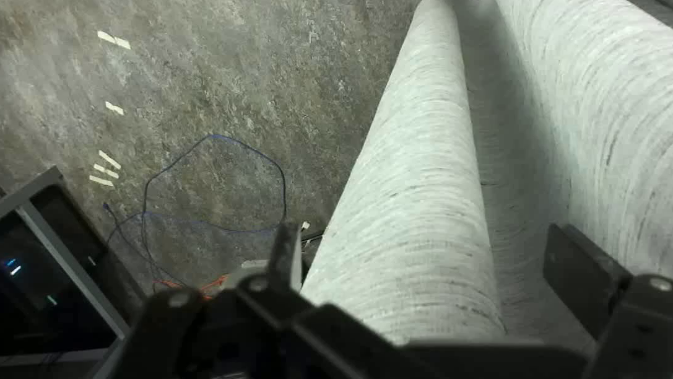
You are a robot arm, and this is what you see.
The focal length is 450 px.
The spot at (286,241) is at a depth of 0.5 ft.
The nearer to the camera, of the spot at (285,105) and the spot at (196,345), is the spot at (196,345).
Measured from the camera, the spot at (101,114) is 5.7 ft away.
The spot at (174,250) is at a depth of 6.7 ft.
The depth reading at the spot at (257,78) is 4.9 ft.
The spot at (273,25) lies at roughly 4.5 ft from the camera.
